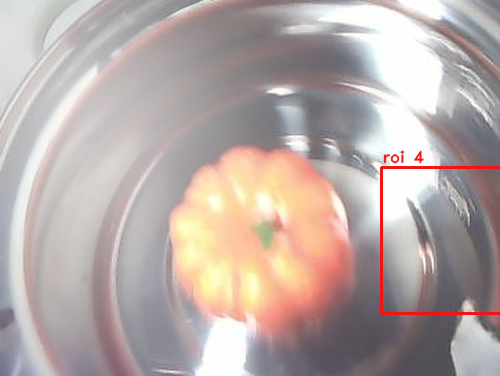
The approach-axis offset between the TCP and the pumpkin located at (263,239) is 5.0 inches.
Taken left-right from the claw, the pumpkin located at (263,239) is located 0.4 inches to the right.
